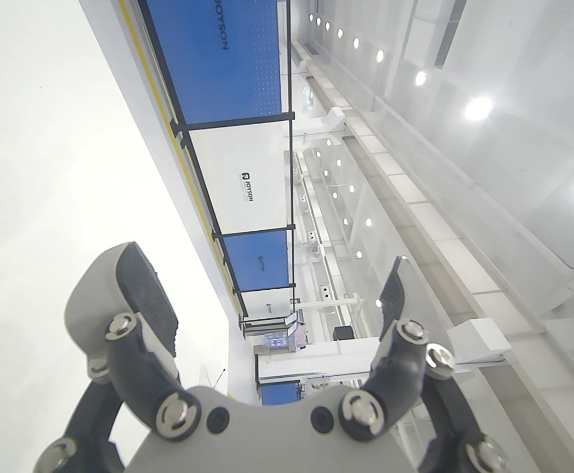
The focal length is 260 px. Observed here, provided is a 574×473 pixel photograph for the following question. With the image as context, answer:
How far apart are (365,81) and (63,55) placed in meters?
5.461

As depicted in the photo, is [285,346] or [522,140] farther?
[285,346]

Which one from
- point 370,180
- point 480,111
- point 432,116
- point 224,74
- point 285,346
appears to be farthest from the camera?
point 370,180

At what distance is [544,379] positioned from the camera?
7.735ft

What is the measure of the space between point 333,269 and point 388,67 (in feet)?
11.639

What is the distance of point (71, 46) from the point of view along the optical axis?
27.8 cm

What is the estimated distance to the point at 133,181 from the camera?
0.394m

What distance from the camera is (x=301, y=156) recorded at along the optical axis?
239.18 inches

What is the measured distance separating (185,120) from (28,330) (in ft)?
7.521

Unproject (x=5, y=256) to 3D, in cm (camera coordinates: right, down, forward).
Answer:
(-23.0, 1.5, 18.1)

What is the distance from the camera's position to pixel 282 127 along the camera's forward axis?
6.443 ft

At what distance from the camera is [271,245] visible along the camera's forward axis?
3.037 meters

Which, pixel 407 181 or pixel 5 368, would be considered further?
pixel 407 181

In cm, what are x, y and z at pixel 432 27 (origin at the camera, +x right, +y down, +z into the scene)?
(172.2, -250.0, 311.4)

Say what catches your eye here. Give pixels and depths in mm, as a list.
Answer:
- ceiling lights (477, 107): 2779 mm

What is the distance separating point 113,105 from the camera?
14.08 inches

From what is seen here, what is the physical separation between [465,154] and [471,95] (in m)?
0.604

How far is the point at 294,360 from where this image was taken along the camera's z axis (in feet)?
12.553
